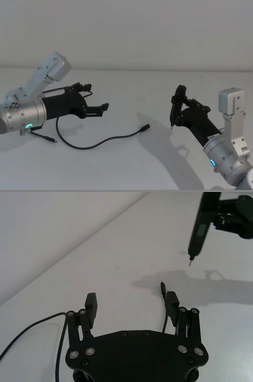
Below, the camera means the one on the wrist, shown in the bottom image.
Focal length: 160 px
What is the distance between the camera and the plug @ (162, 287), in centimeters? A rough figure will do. ~36 cm
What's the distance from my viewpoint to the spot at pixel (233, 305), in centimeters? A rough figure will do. ~31 cm
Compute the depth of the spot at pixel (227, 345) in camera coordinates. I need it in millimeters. ~268 mm
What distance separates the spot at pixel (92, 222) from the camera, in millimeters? ~610 mm
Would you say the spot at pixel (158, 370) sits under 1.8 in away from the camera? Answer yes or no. no
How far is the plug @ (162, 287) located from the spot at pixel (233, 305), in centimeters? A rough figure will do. ~15 cm
